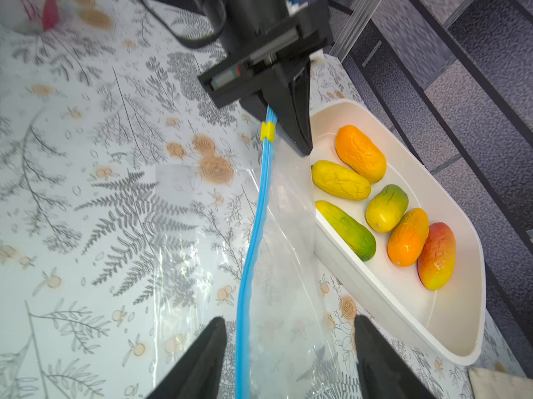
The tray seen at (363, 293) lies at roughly 27.7 cm from the camera.
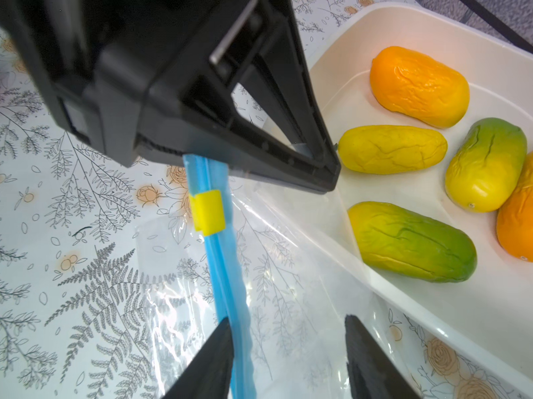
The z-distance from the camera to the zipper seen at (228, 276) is 8.7 cm.
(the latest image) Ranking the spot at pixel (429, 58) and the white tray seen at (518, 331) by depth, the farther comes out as the spot at pixel (429, 58).
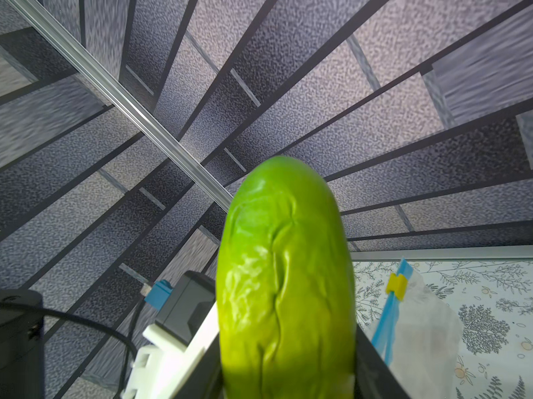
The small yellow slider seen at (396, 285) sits 15.5 cm from the camera.
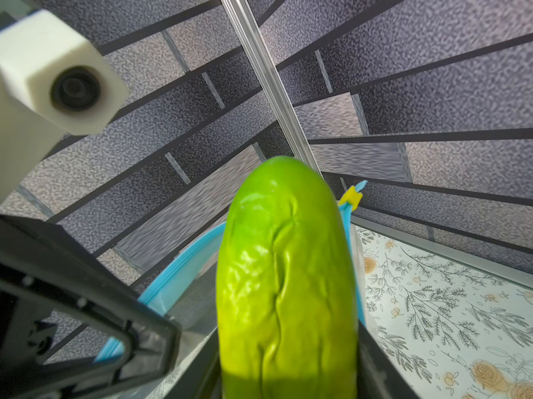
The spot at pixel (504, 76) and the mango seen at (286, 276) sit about 33.4 cm from each other.
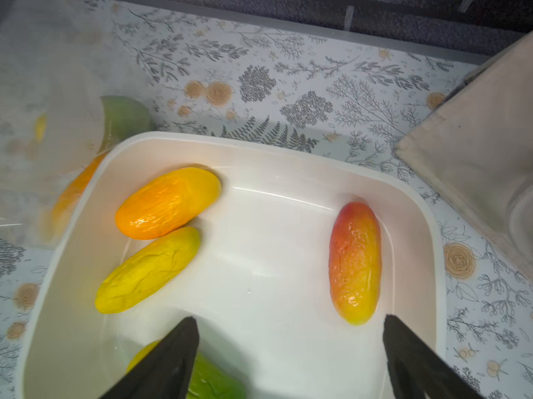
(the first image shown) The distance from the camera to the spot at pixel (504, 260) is 41.9 cm.
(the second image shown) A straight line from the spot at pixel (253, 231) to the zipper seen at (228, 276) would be 13.5 cm long.
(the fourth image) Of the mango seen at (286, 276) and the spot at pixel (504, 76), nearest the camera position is the mango seen at (286, 276).
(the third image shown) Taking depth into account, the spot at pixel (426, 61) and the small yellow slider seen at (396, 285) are 25.5 cm apart.
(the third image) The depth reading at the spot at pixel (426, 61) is 25.3 cm.
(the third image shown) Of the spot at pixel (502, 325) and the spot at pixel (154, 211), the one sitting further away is the spot at pixel (154, 211).
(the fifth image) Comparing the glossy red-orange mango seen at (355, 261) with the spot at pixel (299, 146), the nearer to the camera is the glossy red-orange mango seen at (355, 261).
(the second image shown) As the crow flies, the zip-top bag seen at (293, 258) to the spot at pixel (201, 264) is 8.5 cm.
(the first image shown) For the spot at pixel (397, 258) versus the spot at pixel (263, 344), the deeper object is the spot at pixel (397, 258).
